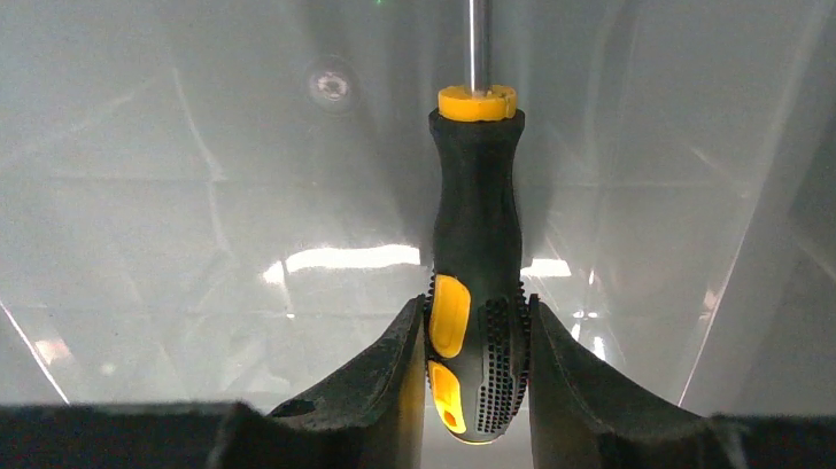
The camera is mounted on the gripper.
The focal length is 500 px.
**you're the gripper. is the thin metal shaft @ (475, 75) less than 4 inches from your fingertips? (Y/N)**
Y

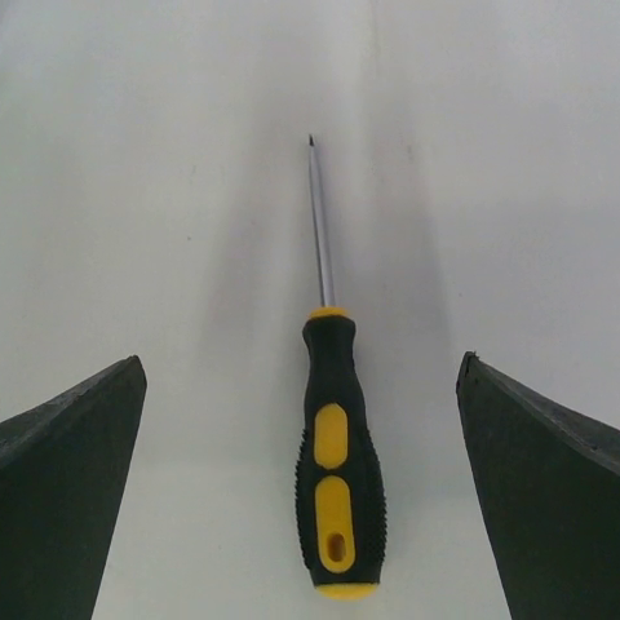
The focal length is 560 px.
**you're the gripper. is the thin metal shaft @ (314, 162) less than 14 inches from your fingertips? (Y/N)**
Y

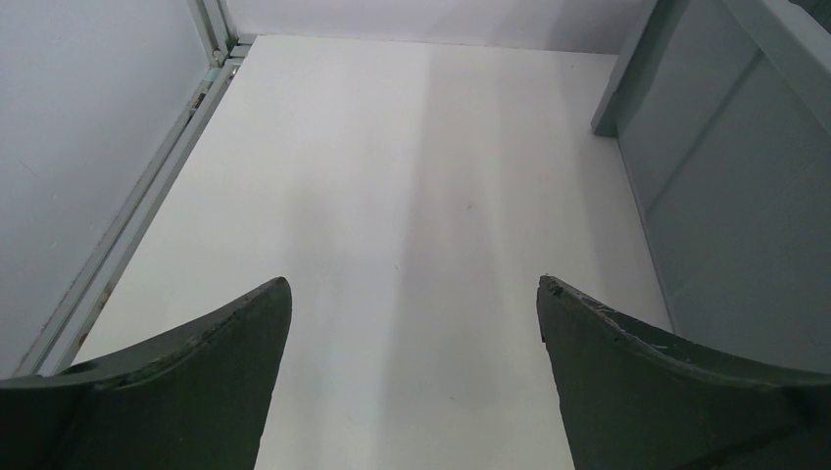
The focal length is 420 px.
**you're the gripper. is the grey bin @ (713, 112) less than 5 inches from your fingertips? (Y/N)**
N

